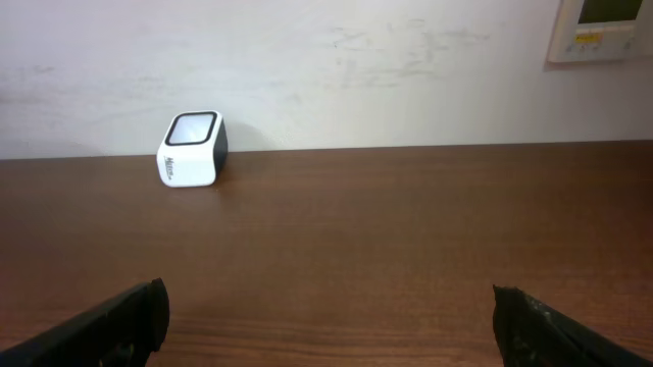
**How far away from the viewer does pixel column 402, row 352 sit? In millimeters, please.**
266 mm

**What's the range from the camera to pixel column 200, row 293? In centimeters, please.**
33.6 cm

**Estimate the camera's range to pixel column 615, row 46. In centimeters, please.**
54.0 cm

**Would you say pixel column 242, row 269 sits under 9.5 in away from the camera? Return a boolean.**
false

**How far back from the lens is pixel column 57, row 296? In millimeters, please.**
342 mm

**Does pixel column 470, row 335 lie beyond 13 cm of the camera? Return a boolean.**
true

